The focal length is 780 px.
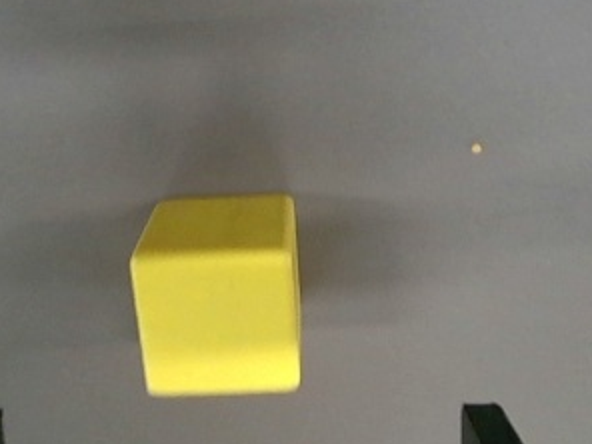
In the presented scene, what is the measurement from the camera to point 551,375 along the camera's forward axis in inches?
11.97

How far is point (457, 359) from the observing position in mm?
302

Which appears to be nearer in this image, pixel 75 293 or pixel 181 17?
pixel 181 17

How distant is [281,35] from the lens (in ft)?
0.83

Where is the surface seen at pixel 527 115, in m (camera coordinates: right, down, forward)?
(0.079, -0.037, 0.264)

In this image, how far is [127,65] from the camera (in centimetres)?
25.9

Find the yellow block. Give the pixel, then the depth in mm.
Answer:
[219,295], 240 mm

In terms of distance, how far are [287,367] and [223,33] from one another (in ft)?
0.36

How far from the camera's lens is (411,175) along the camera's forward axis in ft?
0.90

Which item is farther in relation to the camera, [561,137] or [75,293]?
[75,293]

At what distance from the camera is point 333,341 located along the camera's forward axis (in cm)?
30.0

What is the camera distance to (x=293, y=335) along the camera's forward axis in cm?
24.5

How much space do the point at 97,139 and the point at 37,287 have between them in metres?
0.06

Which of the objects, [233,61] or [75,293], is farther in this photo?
[75,293]

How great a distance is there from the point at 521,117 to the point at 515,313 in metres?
0.08

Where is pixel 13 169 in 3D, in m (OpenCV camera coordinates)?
(-0.101, -0.019, 0.274)

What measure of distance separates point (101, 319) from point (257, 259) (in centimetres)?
9.1

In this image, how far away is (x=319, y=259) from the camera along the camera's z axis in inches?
11.29
